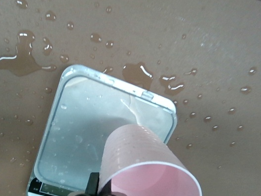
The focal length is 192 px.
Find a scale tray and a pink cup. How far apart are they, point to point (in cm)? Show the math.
Scale tray: pixel (86, 127), depth ≈ 21.8 cm
Pink cup: pixel (150, 171), depth ≈ 19.8 cm
Gap in the image plane ≈ 8.3 cm
Depth gap = 21.8 - 19.8 = 2.0 cm
Distance = √(gap in the image plane² + depth gap²) = √(8.3² + 2.0²) = 8.5 cm
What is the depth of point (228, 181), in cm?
30.9
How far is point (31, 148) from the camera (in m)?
0.264
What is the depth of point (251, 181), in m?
0.312
